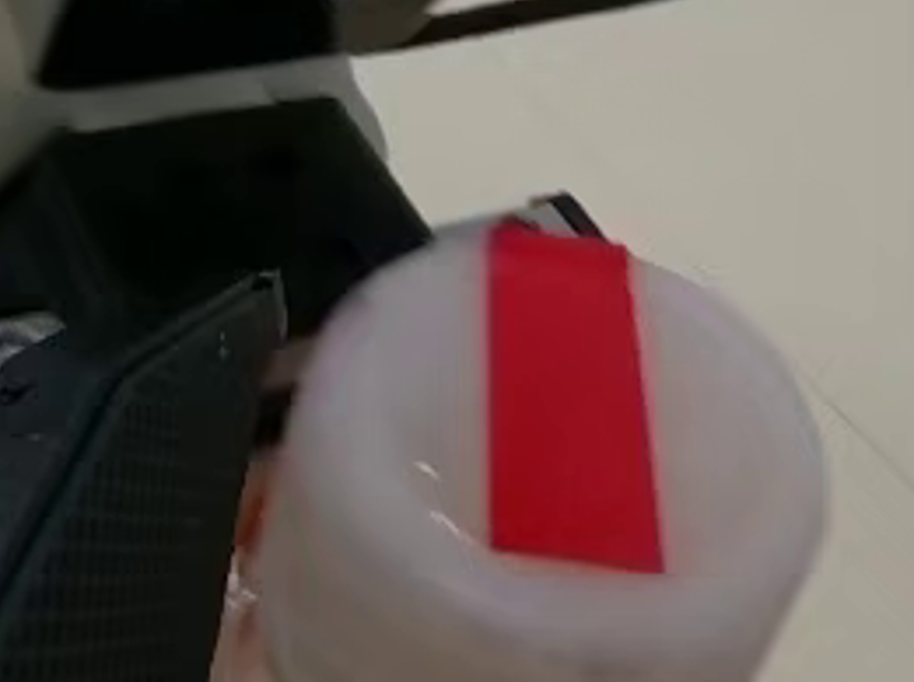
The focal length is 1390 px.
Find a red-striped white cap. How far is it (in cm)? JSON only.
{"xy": [534, 480], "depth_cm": 9.7}
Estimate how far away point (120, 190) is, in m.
0.151
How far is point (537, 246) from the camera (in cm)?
11.1
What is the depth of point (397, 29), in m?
0.160
